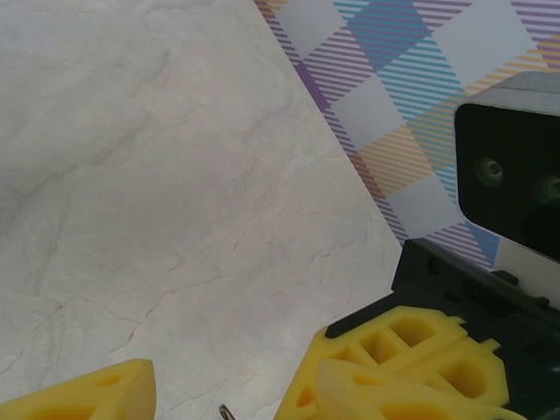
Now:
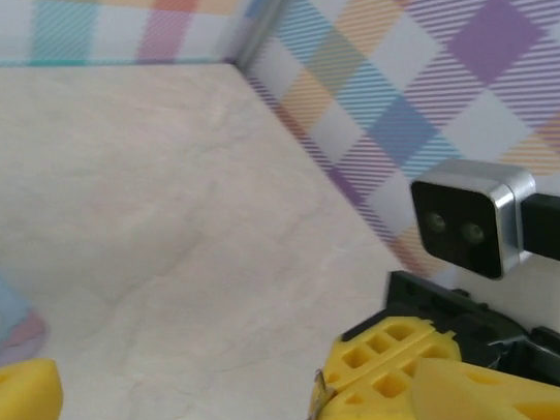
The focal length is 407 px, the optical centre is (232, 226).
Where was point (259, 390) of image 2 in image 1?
[213, 314]
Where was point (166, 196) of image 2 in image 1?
[104, 58]
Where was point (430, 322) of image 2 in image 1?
moved
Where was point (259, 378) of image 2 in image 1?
[213, 300]
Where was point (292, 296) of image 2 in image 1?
[253, 205]
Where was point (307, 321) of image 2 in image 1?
[267, 235]
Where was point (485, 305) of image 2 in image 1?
moved
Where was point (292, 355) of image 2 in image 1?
[251, 274]
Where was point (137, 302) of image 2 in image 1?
[61, 197]
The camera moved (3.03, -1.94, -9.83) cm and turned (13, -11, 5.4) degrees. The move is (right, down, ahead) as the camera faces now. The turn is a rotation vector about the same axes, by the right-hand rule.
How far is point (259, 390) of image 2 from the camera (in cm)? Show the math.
Match in image 1: (213, 314)
Lens distortion: small
Corrected for the turn = (213, 314) rotated by (-13, 11, -5.4) degrees = (307, 417)
Parallax in x = 307 − 259 = 48 px
Pixels from centre = 307 − 232 = 75 px
Depth = (focal length × move right − pixels from centre × move ahead) ÷ parallax = (407 × 3.03 − 75 × (-9.83)) ÷ 48 = (1233.21 − (-737.25)) ÷ 48 = 1970.46 ÷ 48 = 41.1 cm
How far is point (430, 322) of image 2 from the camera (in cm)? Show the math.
Match in image 1: it moved, so can't triangulate
Depth ≈ 17.7 cm
